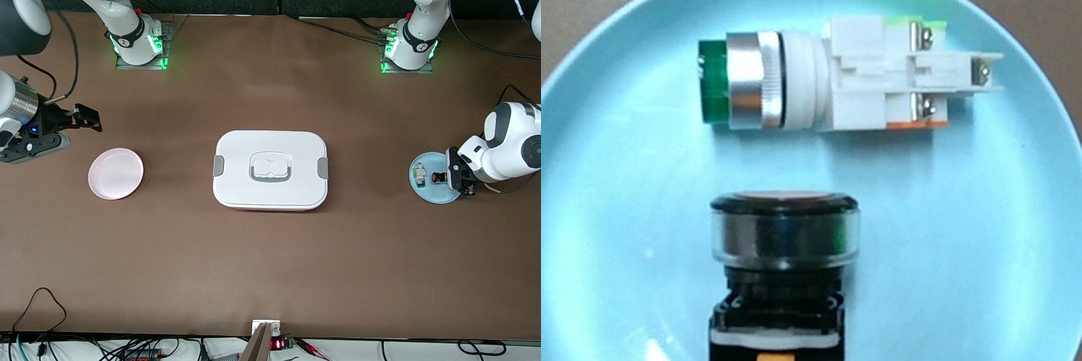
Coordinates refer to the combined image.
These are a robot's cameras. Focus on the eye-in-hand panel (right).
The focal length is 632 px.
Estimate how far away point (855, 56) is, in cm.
16.6
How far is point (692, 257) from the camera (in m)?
0.198
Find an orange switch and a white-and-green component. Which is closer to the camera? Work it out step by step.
Orange switch: at (779, 331), depth ~ 13.8 cm
White-and-green component: at (842, 82), depth ~ 16.6 cm
Depths: 13.8 < 16.6
Closer to the camera: orange switch
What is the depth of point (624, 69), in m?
0.184
